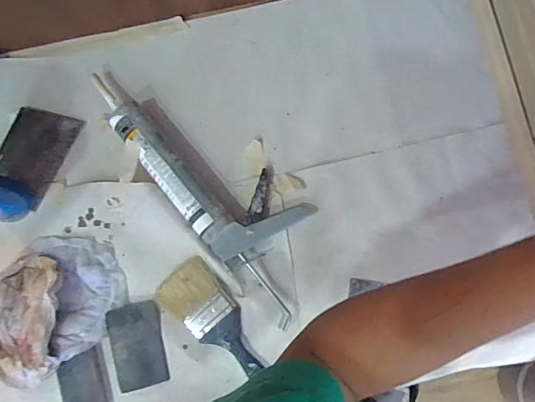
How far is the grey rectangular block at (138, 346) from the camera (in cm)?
67.2
